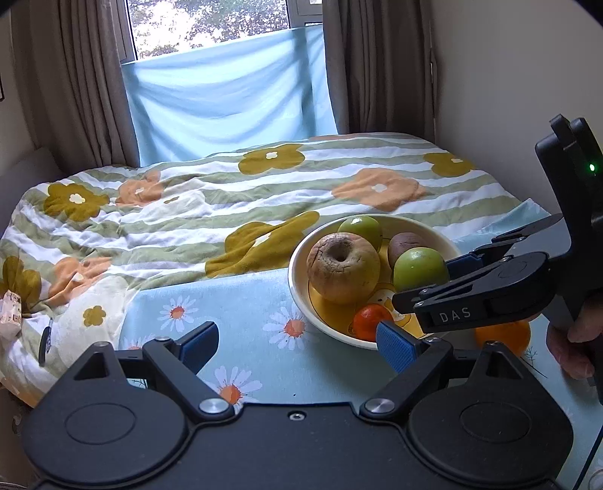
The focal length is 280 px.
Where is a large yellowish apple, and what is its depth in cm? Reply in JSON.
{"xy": [344, 264], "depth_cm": 25.9}
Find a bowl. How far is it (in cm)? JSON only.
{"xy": [335, 315], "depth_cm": 27.9}
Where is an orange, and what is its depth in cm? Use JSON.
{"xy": [513, 334], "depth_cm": 19.2}
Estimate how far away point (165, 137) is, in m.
1.360
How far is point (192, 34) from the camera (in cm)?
104.4
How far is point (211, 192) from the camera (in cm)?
92.9
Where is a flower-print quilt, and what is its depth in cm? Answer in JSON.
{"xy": [91, 239], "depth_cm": 81.0}
